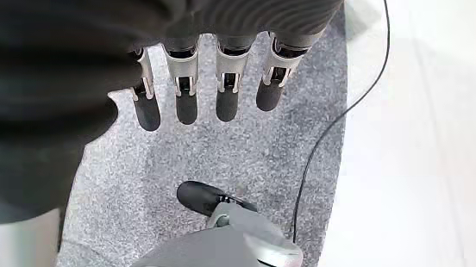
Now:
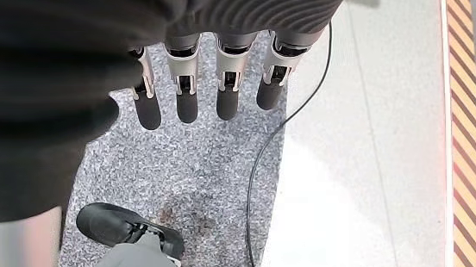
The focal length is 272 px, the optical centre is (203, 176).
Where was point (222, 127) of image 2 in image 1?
[288, 118]
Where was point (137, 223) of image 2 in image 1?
[223, 195]
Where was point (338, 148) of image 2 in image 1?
[399, 132]
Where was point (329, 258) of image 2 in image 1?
[391, 231]
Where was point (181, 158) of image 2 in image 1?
[253, 145]
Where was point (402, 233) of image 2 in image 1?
[465, 210]
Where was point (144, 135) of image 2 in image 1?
[223, 128]
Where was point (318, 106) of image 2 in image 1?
[378, 94]
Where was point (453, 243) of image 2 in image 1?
out of view
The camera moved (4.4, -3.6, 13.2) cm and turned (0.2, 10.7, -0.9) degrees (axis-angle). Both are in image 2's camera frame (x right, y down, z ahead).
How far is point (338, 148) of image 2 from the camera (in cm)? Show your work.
In image 1: (399, 132)
Lens distortion: small
Corrected for the turn = (399, 132) rotated by (-0.2, -10.7, 0.9) degrees = (331, 140)
Shift in y = 140 - 148 = -8 px, too small to triangulate
Depth by eye ≈ 60.9 cm
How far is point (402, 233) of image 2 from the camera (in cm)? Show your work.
In image 1: (465, 210)
Lens distortion: small
Corrected for the turn = (465, 210) rotated by (-0.2, -10.7, 0.9) degrees = (381, 209)
Shift in y = 209 - 233 = -24 px
Pixels from centre = 209 - 176 = 33 px
Depth = (focal length * move down - pixels from centre * move ahead) / shift = (272 * (-3.6) - 33 * 13.2) / (-24) = (-979.2 - 435.6) / (-24) = -1414.8 / (-24) = 58.9 cm
